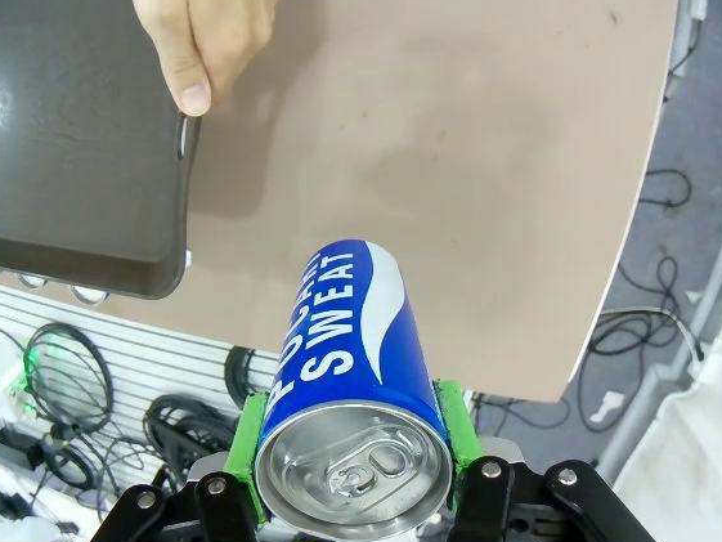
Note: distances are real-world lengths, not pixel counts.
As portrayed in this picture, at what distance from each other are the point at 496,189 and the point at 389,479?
0.398 m

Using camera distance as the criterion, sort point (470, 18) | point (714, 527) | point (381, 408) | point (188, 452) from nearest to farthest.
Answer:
point (381, 408)
point (470, 18)
point (188, 452)
point (714, 527)

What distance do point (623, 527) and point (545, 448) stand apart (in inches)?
74.81

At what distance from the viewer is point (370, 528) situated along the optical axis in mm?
119

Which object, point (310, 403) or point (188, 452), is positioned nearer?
point (310, 403)

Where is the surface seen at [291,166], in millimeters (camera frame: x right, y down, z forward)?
(-73, -109, 473)

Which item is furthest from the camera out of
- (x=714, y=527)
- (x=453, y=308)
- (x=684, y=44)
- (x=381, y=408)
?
(x=684, y=44)

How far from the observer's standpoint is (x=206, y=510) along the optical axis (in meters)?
0.089

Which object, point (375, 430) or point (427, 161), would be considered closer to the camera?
point (375, 430)

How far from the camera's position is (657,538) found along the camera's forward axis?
4.027ft

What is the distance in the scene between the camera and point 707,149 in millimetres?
1243

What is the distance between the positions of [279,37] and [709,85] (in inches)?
59.35

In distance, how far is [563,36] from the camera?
0.398 m

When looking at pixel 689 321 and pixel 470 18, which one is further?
pixel 689 321

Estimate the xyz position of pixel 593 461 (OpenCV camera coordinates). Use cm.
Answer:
(100.5, 81.7, 171.8)

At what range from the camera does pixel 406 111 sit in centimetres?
44.3

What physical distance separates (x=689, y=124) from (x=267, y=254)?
147.1 cm

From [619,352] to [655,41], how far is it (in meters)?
1.425

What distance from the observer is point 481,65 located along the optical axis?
0.419 metres

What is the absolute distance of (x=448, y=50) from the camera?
0.418m

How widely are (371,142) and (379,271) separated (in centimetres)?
30.5

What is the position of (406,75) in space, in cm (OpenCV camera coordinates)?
(4.3, -19.3, 43.1)

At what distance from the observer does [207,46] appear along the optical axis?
24.3 cm
